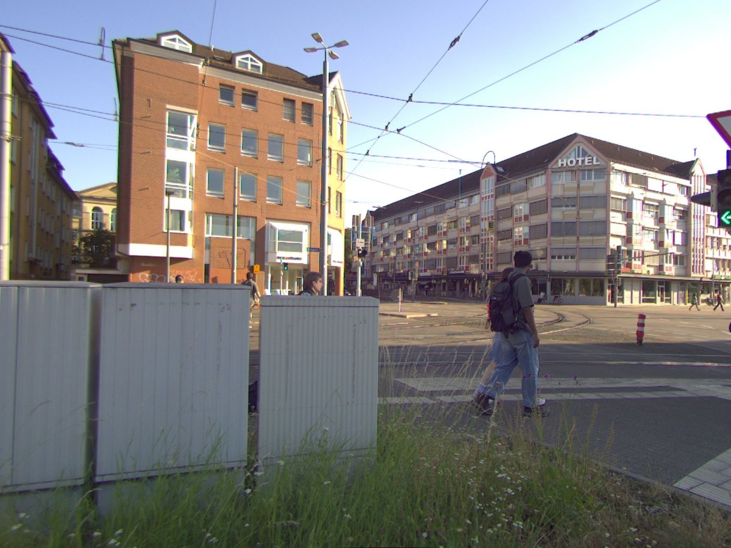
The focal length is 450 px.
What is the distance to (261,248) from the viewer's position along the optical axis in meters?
35.3

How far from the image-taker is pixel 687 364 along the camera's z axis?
8354mm

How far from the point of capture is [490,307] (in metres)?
4.80

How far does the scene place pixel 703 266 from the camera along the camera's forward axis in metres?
61.9

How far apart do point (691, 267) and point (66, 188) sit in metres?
81.7

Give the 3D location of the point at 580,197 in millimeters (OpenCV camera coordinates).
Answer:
(25832, -8868, 52889)

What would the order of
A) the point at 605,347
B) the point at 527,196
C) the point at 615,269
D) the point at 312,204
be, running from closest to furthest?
1. the point at 605,347
2. the point at 312,204
3. the point at 615,269
4. the point at 527,196

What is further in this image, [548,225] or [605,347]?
[548,225]

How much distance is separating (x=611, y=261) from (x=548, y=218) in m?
8.98

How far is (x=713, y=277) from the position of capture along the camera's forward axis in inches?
2427

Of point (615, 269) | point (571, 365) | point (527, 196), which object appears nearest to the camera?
point (571, 365)

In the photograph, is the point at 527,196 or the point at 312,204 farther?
the point at 527,196

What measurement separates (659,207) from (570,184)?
16854 millimetres

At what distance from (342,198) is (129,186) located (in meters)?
20.0

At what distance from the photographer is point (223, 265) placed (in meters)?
34.1

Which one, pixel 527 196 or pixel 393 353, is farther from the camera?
pixel 527 196

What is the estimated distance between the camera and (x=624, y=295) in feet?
178

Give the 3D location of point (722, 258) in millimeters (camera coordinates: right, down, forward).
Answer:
(53005, -2252, 64068)

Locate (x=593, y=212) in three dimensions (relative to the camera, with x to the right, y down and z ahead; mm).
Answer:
(27196, -7044, 52385)

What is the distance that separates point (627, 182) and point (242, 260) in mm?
46815

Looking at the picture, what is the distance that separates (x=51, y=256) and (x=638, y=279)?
68.0 meters

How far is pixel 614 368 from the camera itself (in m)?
7.71

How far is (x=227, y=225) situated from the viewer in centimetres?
3434
